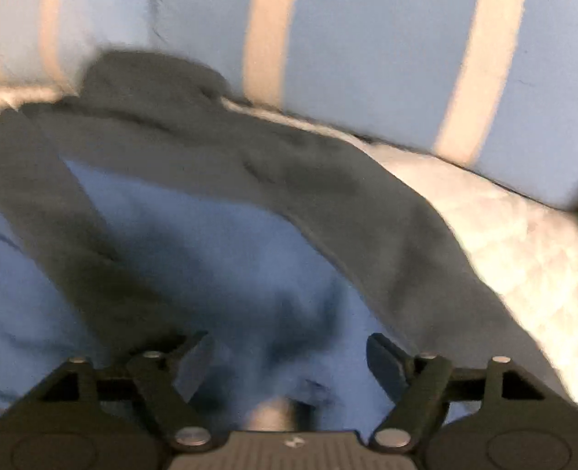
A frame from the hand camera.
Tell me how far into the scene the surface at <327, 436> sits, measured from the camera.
roughly 2.1in
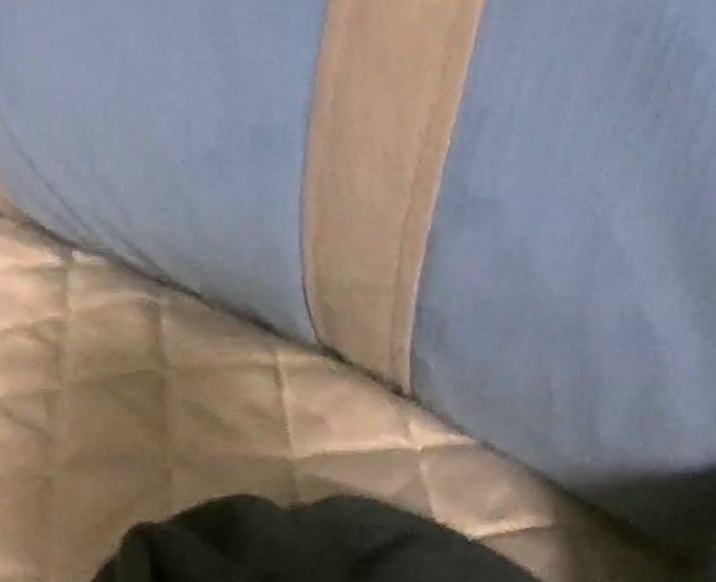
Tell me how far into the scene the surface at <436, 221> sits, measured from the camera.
roughly 7.4in
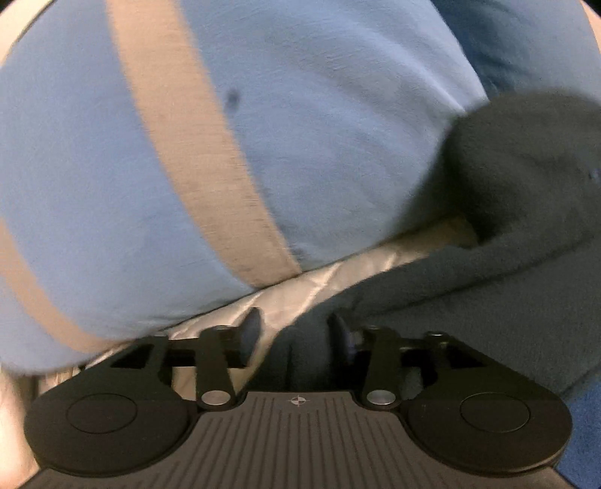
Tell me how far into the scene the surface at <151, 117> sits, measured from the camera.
roughly 4.8in
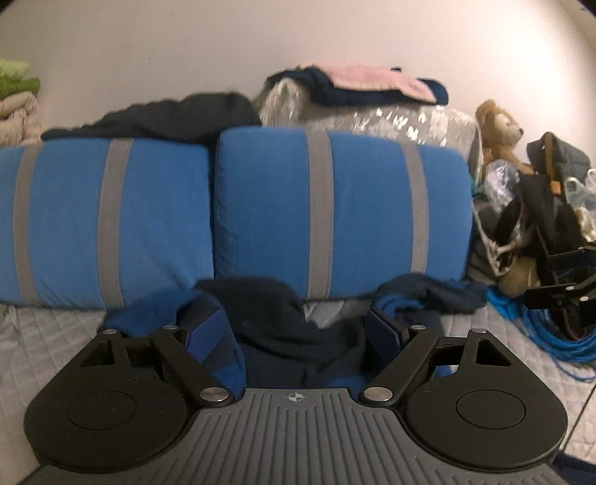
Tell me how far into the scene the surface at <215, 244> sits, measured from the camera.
roughly 18.0in
